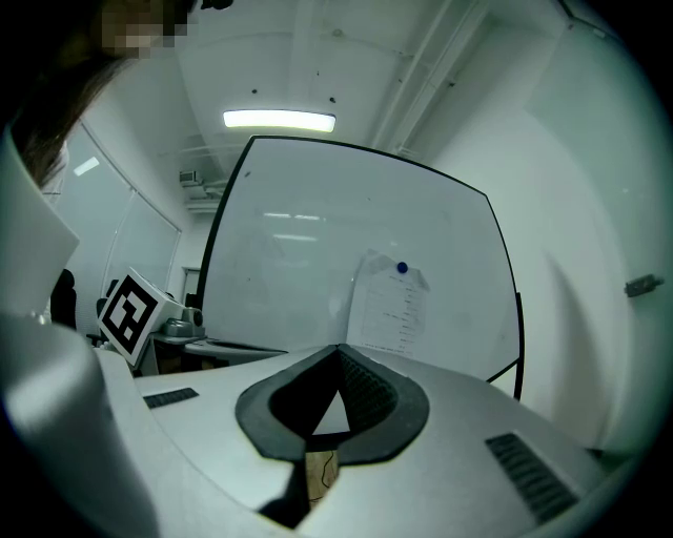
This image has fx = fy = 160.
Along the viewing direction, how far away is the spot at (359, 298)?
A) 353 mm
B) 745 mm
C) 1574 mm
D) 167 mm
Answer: A
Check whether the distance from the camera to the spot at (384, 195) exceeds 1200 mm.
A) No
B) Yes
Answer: A
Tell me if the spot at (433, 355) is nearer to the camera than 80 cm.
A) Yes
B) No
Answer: A
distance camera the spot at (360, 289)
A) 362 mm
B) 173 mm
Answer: A
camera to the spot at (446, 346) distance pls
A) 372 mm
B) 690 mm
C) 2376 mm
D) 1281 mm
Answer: A
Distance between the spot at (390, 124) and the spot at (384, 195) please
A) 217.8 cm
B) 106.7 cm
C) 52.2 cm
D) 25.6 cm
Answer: A
